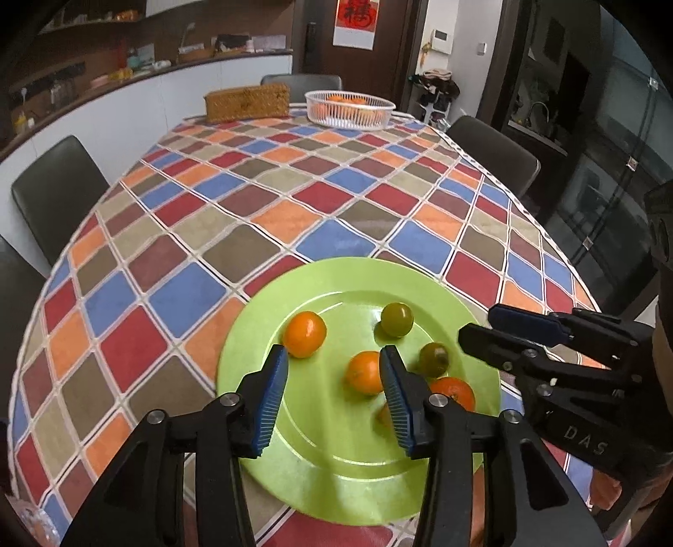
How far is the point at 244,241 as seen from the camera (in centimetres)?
27.3

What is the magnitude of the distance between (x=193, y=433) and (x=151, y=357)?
158 mm

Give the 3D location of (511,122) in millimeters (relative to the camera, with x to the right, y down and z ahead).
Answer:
(1330, -1225, 1296)

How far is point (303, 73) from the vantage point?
60.40 inches

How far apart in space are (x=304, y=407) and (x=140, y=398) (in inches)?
5.38

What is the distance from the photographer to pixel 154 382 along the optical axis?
0.163 meters

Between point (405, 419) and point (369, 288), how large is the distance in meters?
0.161

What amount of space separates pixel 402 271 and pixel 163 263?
25.6 cm

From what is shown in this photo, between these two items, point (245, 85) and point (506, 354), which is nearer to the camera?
point (506, 354)

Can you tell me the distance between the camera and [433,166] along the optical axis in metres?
0.478

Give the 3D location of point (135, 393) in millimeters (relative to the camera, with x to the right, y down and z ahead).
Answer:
(-163, 88, 153)

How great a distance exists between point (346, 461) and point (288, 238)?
0.741 ft

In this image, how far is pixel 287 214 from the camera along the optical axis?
311 millimetres

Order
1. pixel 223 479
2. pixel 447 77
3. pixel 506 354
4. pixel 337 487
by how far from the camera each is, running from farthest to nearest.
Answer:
1. pixel 447 77
2. pixel 337 487
3. pixel 506 354
4. pixel 223 479

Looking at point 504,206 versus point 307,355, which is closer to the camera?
point 307,355

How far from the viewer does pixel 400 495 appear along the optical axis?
0.393ft

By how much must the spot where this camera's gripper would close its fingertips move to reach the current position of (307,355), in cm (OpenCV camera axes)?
(-1.9, 1.6, 5.2)

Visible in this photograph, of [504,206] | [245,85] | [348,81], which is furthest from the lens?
[348,81]

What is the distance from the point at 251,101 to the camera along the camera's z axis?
574 mm

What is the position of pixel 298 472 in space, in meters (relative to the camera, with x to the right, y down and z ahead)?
(-0.022, 0.115, 0.129)

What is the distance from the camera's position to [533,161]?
413 mm

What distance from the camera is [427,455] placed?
64 mm

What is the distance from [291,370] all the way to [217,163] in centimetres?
40.9

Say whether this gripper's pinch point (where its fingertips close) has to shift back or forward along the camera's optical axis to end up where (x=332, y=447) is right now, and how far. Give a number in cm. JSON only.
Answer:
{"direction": "forward", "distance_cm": 1.9}

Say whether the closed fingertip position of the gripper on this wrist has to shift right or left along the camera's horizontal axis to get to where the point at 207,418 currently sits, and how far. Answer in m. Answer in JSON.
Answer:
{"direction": "left", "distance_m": 0.040}

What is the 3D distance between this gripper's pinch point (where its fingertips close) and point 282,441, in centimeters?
7.4

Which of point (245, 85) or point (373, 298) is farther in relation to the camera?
point (245, 85)
